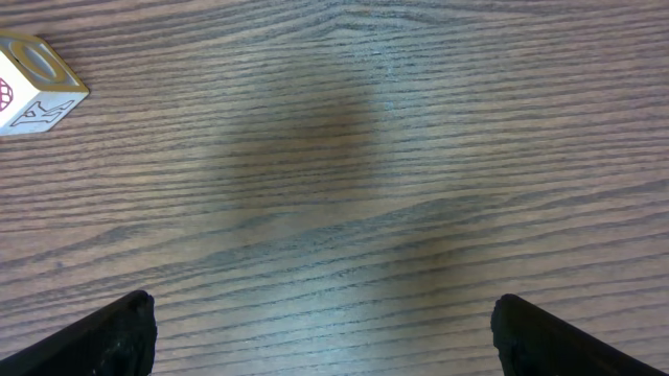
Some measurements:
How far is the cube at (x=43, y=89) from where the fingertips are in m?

0.139 metres

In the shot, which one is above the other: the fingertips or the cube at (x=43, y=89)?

the cube at (x=43, y=89)

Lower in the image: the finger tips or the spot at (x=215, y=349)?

the spot at (x=215, y=349)

